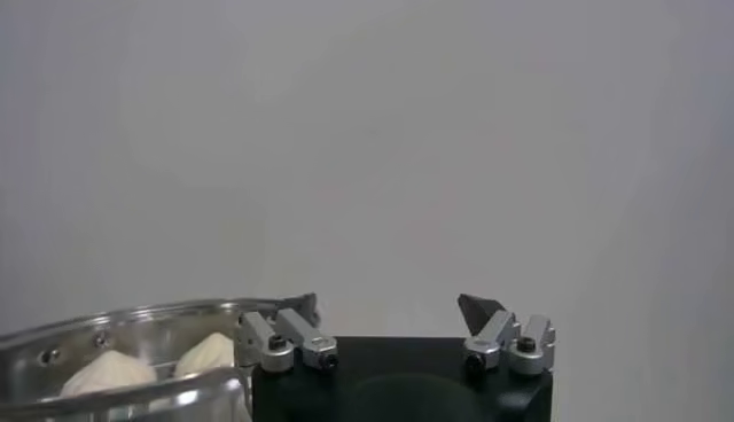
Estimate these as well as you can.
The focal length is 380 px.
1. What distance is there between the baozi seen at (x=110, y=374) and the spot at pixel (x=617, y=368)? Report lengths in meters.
About 0.568 meters
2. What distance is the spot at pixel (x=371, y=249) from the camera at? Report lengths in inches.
About 23.1 inches
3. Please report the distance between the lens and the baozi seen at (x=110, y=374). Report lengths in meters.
About 0.333 meters
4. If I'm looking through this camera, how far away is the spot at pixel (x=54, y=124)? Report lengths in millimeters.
About 824 millimeters
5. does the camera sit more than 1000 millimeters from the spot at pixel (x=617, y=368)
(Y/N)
N
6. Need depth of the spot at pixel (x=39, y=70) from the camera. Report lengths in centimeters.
About 81.5 centimeters
